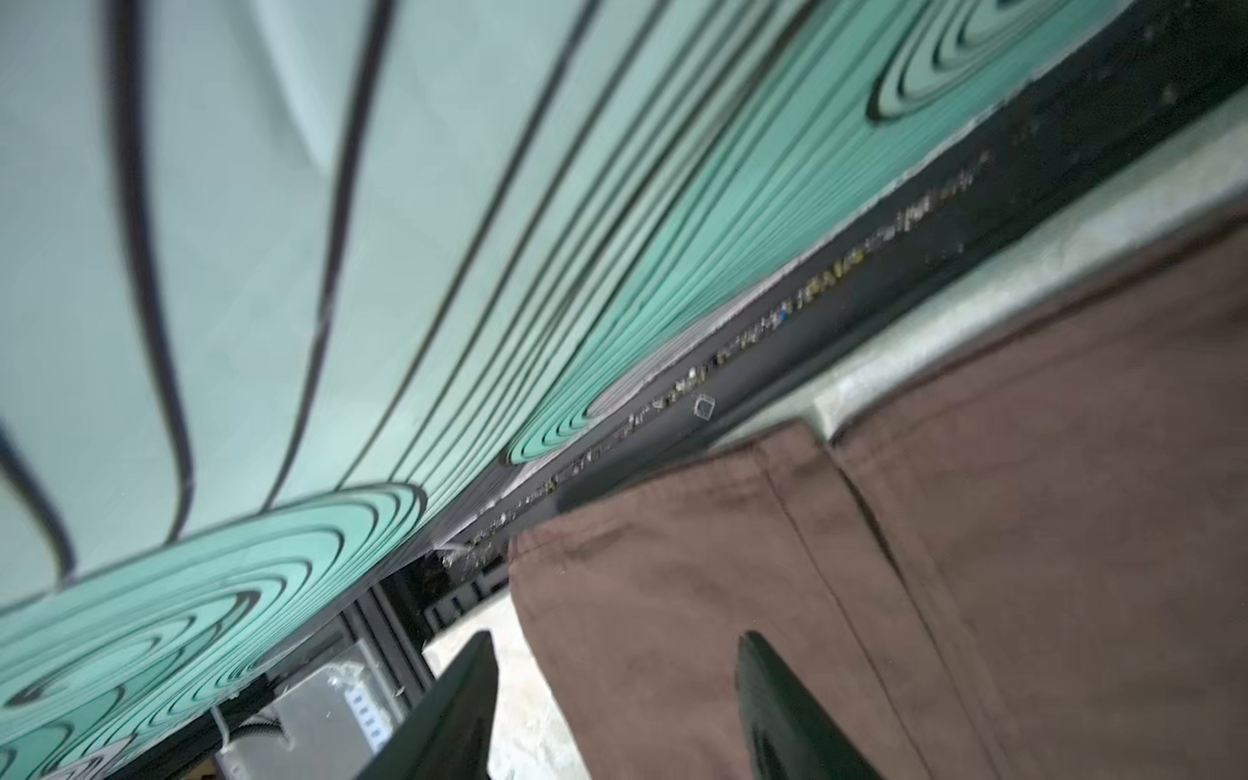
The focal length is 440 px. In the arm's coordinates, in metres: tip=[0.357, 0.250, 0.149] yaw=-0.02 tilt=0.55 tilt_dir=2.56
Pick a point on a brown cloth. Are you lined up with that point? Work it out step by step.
Brown cloth: pixel (1042, 648)
Where the gripper would land: (737, 463)
Error right in the image ≈ 0.121 m
Error up in the image ≈ -0.054 m
Image right, in the arm's axes = (cos(yaw), sin(yaw)) = (cos(-0.02), sin(-0.02)) = (1.000, -0.020)
Image up, in the arm's axes = (-sin(yaw), cos(yaw)) = (0.020, 1.000)
Move = error right × image right + error up × image up = 0.121 × (1.000, -0.020) + (-0.054) × (0.020, 1.000) = (0.120, -0.056) m
Goal = tip + move = (0.357, 0.250) + (0.120, -0.056) = (0.477, 0.194) m
Distance to move = √(0.120² + (-0.056)²) = 0.132 m
Lined up (within 0.02 m)? 0.132 ≥ 0.02, so no
